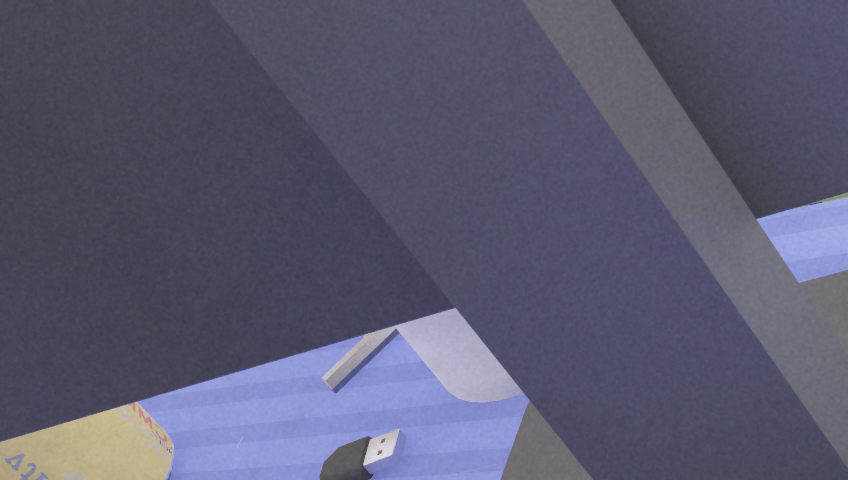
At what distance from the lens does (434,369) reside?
531 mm

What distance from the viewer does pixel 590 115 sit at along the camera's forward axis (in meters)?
0.29

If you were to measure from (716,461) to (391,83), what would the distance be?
0.356 ft

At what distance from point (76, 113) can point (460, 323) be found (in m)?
0.17

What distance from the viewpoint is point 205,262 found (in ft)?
1.29

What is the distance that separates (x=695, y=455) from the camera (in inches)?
13.61

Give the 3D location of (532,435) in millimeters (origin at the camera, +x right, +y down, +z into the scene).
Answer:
(31, 56, 479)

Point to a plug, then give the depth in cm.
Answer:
[364,457], 53.2 cm

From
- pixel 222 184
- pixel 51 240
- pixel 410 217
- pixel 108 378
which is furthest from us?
pixel 108 378

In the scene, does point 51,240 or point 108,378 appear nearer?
point 51,240

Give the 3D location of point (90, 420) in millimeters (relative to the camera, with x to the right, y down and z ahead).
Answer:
(-117, 63, 583)

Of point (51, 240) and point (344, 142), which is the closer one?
point (344, 142)

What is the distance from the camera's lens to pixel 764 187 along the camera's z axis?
1.071 ft

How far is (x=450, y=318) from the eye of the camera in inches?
19.82

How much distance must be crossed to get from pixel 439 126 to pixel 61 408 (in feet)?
0.63

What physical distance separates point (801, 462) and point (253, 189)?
0.436 feet

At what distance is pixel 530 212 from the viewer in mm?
314

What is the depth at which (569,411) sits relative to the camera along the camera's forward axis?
349mm
